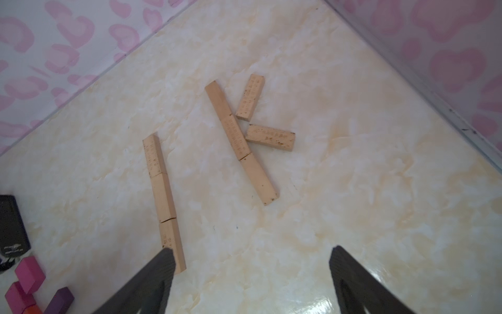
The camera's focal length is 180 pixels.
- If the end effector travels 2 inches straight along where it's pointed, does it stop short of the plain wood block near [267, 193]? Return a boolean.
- true
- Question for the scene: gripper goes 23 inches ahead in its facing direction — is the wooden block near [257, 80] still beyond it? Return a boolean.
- false
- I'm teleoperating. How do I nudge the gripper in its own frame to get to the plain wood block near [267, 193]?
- 1.0 inches right, then 2.8 inches down, then 5.8 inches forward
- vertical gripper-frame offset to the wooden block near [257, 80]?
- 2.5 inches up
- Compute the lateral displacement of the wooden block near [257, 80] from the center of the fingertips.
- 0.5 inches right
